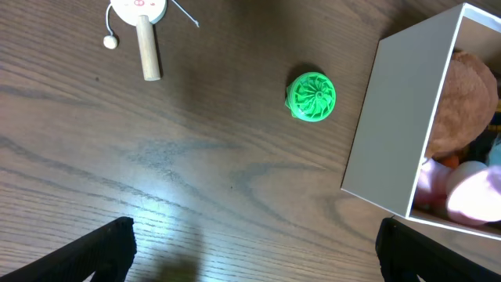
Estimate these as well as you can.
**Question:** What's the green round toy's width? Answer in a sentence.
**Answer:** Edge to edge, the green round toy spans 2.0 in.

**Question:** What's the length of the vector from the brown plush located at (468,98) to the green round toy located at (310,101)? Answer in a sentence.
**Answer:** The 3D distance between the brown plush located at (468,98) and the green round toy located at (310,101) comes to 5.7 in.

**Question:** Give me the range from the camera to the green round toy. Answer in a sentence.
**Answer:** The camera is separated from the green round toy by 10.3 in.

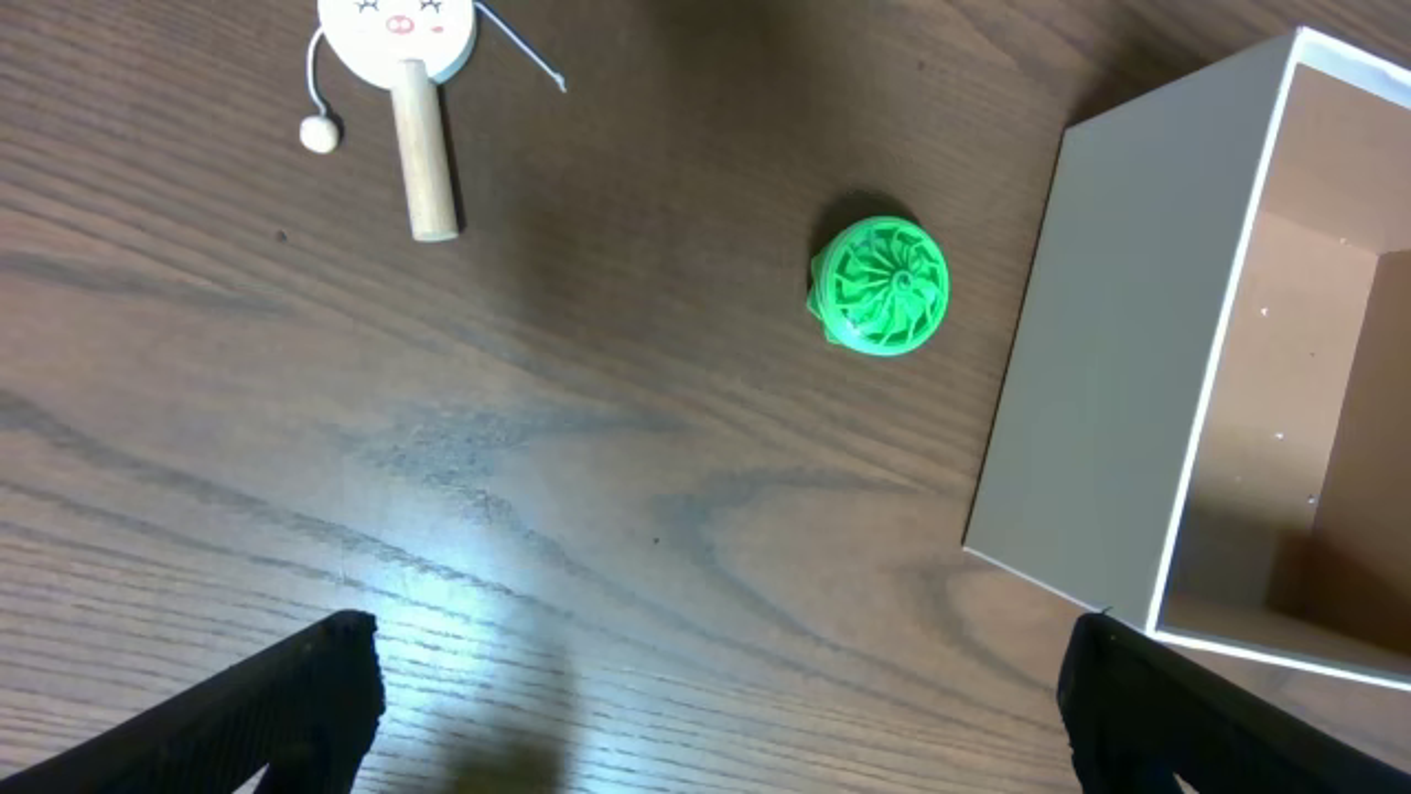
**Question:** Give me the range from the camera to the green round toy. Answer in a sentence.
**Answer:** The camera is separated from the green round toy by 10.4 in.

